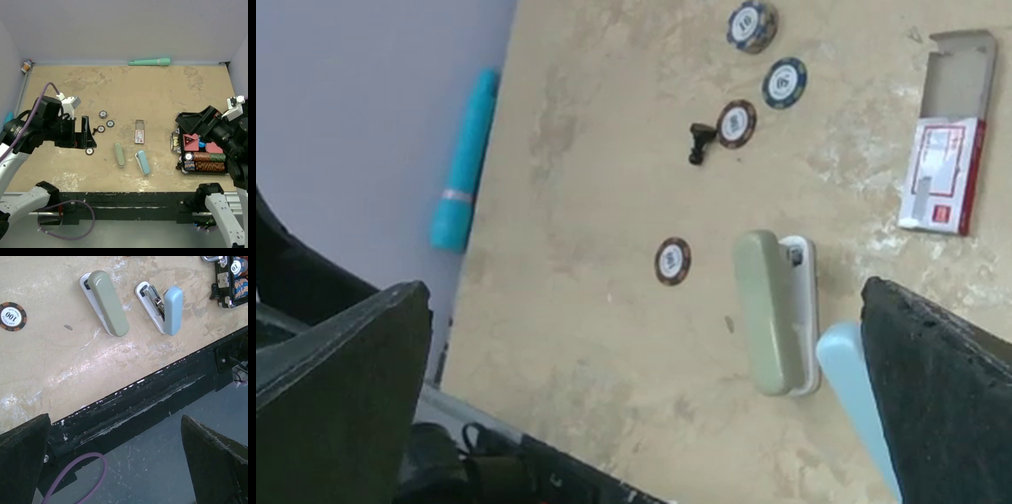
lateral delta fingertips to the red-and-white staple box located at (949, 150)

right 7.0 inches

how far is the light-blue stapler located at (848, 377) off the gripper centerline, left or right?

right 4.1 inches

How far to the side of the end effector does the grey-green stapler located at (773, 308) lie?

right 3.2 inches

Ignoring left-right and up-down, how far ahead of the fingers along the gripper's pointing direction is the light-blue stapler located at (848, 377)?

approximately 4.6 inches

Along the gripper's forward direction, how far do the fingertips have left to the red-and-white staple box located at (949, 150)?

approximately 9.5 inches

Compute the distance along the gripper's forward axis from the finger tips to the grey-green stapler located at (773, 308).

approximately 7.7 inches

